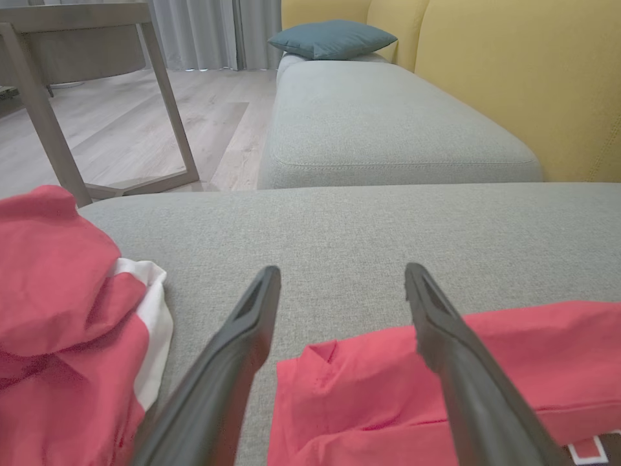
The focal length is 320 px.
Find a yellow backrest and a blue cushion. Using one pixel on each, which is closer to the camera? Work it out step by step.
Yellow backrest: at (575, 85), depth ≈ 57.5 cm
Blue cushion: at (329, 39), depth ≈ 142.9 cm
Comparison: 57.5 < 142.9
Answer: yellow backrest
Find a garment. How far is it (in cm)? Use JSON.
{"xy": [541, 362], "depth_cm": 17.4}
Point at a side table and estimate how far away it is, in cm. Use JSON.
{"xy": [44, 51], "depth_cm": 64.6}
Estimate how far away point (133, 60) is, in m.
0.82
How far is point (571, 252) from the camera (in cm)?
28.2
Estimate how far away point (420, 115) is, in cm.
68.8
